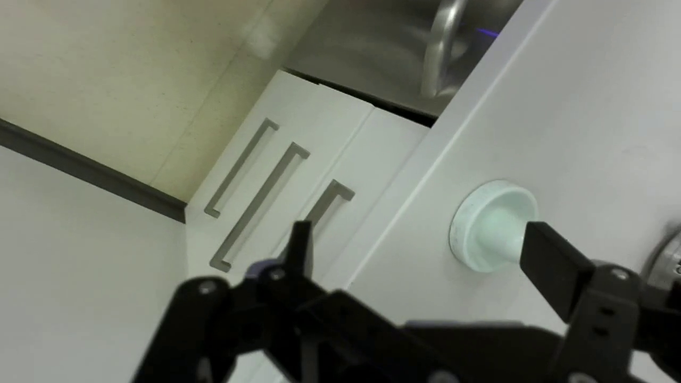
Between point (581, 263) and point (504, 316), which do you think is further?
point (504, 316)

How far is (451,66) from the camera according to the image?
17.74 inches

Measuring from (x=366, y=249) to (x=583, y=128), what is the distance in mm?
283

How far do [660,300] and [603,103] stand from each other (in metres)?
0.404

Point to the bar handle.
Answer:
[322,203]

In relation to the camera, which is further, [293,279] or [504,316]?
[504,316]

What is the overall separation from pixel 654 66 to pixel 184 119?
42.24 inches

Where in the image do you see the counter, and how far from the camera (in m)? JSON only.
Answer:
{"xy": [558, 132], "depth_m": 0.426}

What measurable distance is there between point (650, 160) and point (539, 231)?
49.8cm

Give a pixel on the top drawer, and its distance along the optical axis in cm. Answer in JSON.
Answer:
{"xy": [379, 154], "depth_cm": 49.2}

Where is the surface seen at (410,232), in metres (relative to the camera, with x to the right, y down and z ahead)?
(0.068, 0.039, 0.391)

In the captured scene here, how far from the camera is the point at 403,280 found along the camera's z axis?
41.3cm

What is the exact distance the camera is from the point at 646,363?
71.5cm

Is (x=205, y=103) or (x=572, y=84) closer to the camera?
(x=572, y=84)

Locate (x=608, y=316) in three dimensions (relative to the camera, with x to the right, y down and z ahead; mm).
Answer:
(61, 28, 90)

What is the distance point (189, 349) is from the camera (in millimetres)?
85

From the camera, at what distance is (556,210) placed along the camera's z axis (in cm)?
47.3

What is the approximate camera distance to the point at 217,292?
105 millimetres

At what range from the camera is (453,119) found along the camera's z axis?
387 mm

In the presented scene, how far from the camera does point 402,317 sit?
435 millimetres
